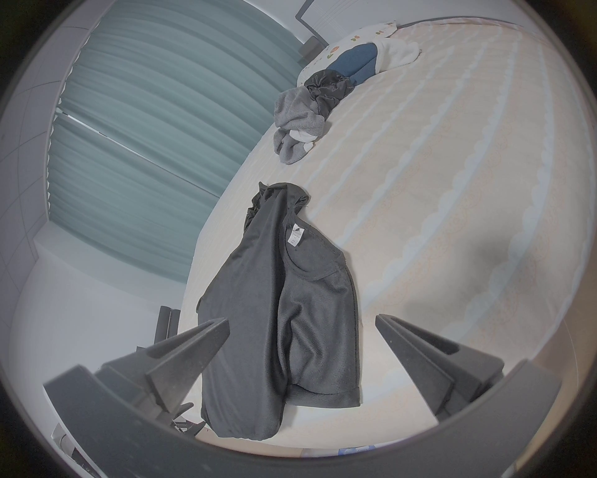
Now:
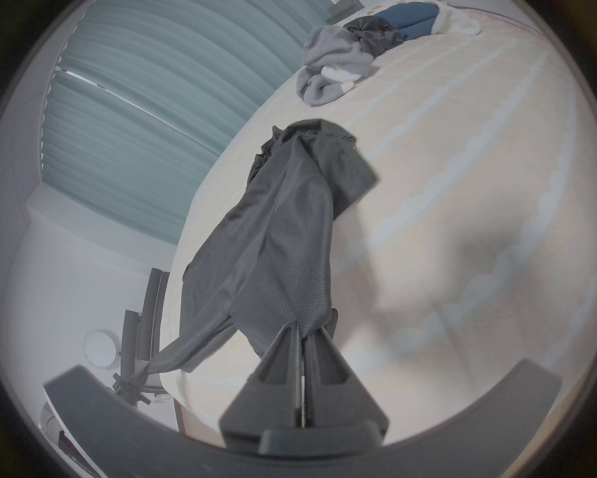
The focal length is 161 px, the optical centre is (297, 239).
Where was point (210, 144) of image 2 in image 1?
[209, 187]
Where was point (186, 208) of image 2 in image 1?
[191, 246]
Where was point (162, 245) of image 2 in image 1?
[169, 283]
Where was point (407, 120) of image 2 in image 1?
[340, 179]
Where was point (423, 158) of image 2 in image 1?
[344, 209]
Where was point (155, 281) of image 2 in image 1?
[164, 318]
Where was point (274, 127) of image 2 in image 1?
[260, 183]
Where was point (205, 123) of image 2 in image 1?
[202, 168]
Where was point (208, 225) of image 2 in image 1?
[215, 263]
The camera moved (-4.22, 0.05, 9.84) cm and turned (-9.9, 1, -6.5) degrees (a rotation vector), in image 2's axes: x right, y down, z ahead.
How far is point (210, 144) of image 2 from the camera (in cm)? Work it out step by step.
In image 1: (209, 187)
Lens distortion: too large to triangulate
Depth by eye: about 126.0 cm
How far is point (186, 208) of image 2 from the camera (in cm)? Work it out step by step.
In image 1: (191, 246)
Lens distortion: too large to triangulate
Depth by eye: about 174.1 cm
